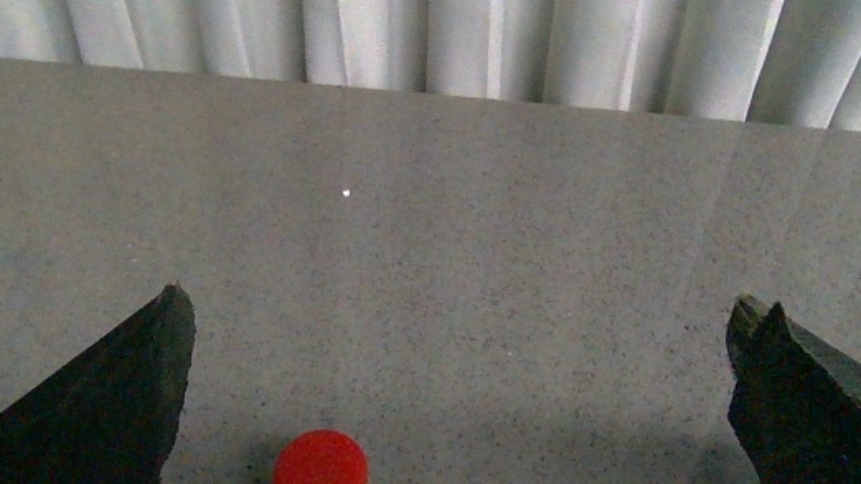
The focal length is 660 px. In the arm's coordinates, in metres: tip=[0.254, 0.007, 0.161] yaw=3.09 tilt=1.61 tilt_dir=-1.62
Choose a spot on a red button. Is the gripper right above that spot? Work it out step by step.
Red button: pixel (320, 479)
Spot straight below the gripper: below the picture
Gap right in the picture: about -0.034 m
Gap up in the picture: about 0.088 m
Picture right, in the arm's axes = (cos(yaw), sin(yaw)) = (cos(3.09), sin(3.09)) = (-0.999, 0.052)
Picture up, in the arm's axes = (-sin(yaw), cos(yaw)) = (-0.052, -0.999)
Move = gap right * picture right + gap up * picture up = -0.034 * (-0.999, 0.052) + 0.088 * (-0.052, -0.999) = (0.029, -0.090) m
Target = tip + move = (0.254, 0.007) + (0.029, -0.090) = (0.283, -0.083) m
Distance to move = sqrt(0.029^2 + (-0.090)^2) = 0.095 m
Lined up (within 0.02 m)? 0.095 >= 0.02, so no
